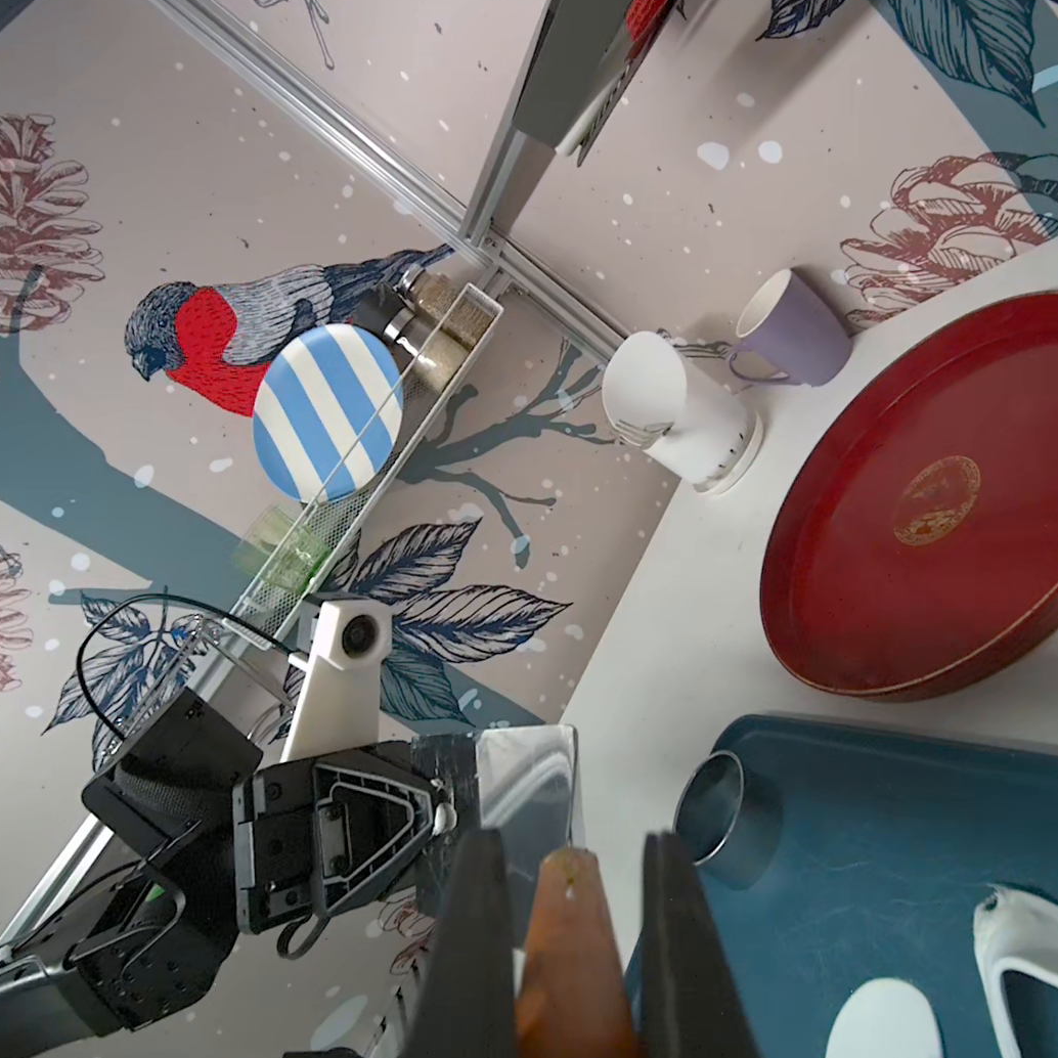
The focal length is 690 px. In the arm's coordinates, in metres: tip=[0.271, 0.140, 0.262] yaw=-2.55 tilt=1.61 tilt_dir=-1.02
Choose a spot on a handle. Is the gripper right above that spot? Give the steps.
Handle: at (576, 956)
Spot straight below the gripper: below the picture
Error right in the picture: about 0.004 m
Error up in the picture: about -0.017 m, ignoring height (the point only appears above the landing spot because of the viewpoint)
Picture right, in the arm's axes = (cos(yaw), sin(yaw)) = (cos(-2.55), sin(-2.55)) = (-0.830, -0.558)
Picture up, in the arm's axes = (-sin(yaw), cos(yaw)) = (0.558, -0.830)
Move = error right * picture right + error up * picture up = 0.004 * (-0.830, -0.558) + (-0.017) * (0.558, -0.830) = (-0.013, 0.012) m
New position = tip + move = (0.271, 0.140) + (-0.013, 0.012) = (0.258, 0.152) m
Distance to move = sqrt((-0.013)^2 + 0.012^2) = 0.018 m
Lined up (within 0.02 m)? 0.018 < 0.02, so yes
